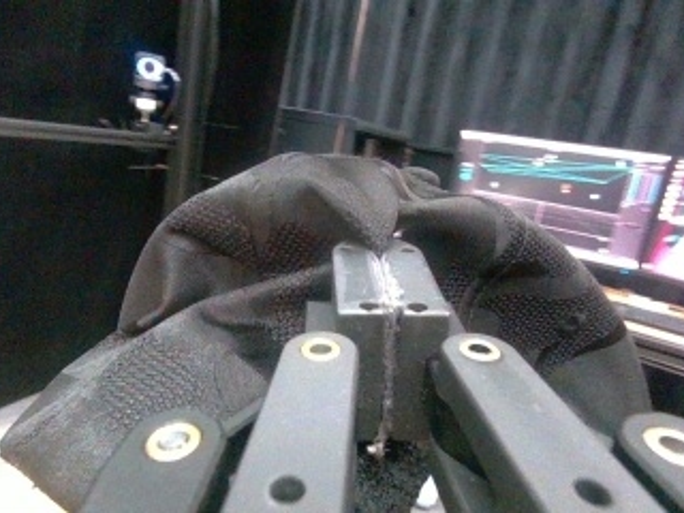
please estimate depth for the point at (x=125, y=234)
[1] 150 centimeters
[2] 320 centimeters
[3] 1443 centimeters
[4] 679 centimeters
1
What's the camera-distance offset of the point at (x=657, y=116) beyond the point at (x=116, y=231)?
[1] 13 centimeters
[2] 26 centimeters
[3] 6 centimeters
2
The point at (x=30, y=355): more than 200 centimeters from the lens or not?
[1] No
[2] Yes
1
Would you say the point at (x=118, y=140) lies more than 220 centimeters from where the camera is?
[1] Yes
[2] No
2
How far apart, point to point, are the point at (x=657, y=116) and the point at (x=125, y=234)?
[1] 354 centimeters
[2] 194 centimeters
2
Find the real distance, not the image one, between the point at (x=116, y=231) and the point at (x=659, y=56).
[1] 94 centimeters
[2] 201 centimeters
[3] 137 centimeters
2
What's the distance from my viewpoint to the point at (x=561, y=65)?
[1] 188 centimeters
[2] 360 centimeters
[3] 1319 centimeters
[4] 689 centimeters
1
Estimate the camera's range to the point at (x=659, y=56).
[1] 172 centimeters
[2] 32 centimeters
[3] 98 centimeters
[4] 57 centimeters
1
